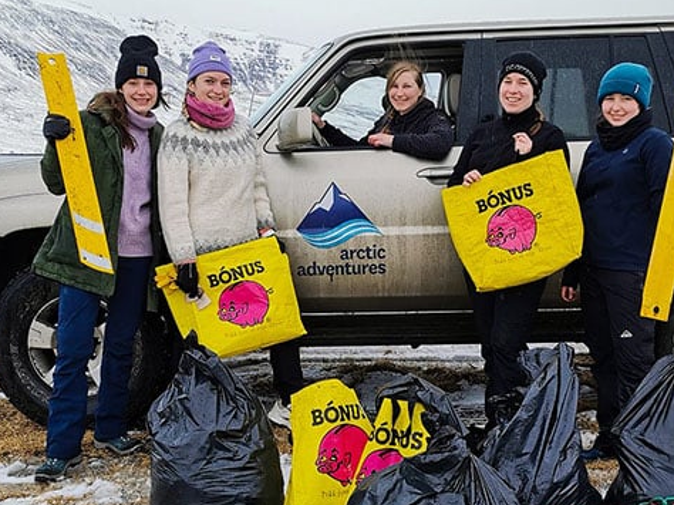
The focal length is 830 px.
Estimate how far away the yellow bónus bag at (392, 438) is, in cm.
297.1
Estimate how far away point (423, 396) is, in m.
2.984
